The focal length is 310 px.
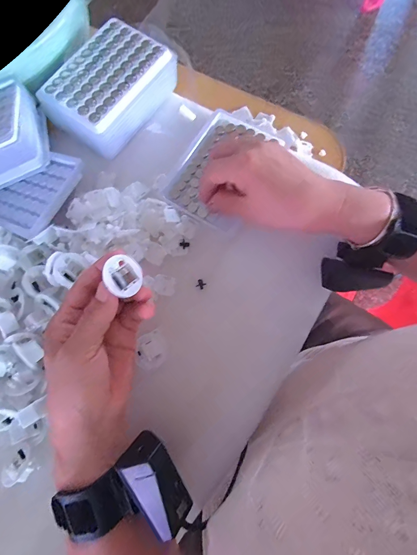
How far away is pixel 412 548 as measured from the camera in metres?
0.140

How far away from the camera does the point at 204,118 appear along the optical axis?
1.182ft

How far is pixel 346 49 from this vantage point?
4.062 feet

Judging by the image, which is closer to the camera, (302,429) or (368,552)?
(368,552)

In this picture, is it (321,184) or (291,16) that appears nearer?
(321,184)

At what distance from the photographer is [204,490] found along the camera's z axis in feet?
0.929

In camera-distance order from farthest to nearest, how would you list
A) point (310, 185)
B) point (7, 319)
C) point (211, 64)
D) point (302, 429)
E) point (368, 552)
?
1. point (211, 64)
2. point (7, 319)
3. point (310, 185)
4. point (302, 429)
5. point (368, 552)

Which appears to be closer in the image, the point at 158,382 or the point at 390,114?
the point at 158,382

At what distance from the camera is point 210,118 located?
358 mm

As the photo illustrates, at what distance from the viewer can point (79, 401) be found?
22.1 cm

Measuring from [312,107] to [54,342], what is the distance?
4.268ft

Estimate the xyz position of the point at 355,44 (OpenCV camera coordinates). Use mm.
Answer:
(602, -959, 1270)

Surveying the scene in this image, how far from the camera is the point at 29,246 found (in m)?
0.312

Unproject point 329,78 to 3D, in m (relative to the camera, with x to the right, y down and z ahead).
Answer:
(0.470, -0.775, 1.205)

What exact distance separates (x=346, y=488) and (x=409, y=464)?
0.036 metres

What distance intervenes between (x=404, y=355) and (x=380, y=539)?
107mm

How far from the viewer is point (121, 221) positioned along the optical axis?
0.315 m

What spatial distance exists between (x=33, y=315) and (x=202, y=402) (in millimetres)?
183

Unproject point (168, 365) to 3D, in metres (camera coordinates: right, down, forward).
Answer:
(-0.039, 0.085, 0.300)

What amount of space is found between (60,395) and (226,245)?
0.198 meters

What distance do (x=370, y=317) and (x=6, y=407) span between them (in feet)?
1.575

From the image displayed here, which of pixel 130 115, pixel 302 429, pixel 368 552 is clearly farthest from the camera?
pixel 130 115

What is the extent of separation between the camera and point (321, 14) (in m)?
1.326
